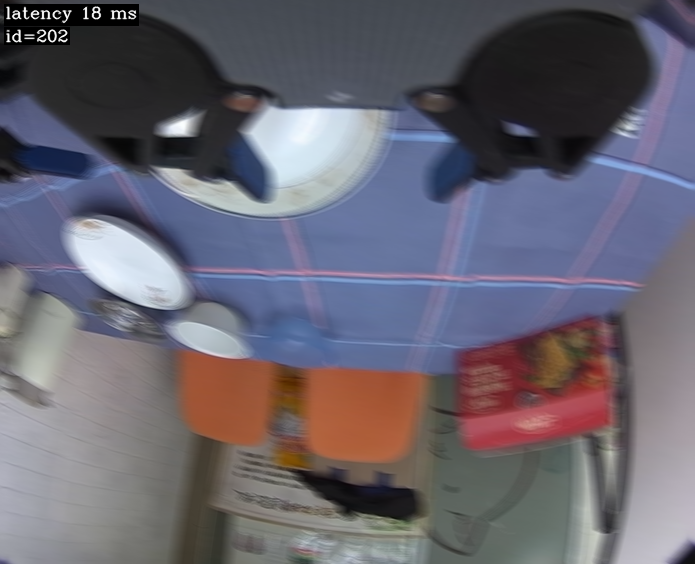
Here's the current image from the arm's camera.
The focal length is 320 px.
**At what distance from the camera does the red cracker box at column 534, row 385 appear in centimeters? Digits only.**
36.1

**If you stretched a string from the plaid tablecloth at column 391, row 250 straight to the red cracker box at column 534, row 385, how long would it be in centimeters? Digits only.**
28.3

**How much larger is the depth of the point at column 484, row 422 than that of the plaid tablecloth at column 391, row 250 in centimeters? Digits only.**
8.7

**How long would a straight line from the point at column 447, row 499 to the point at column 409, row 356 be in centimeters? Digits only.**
111.9

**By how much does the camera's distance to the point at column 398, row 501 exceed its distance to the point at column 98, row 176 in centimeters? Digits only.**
72.6

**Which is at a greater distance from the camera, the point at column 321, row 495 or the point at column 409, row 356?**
point at column 321, row 495

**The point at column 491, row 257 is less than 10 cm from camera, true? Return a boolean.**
false

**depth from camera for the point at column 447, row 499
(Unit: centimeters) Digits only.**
111.5

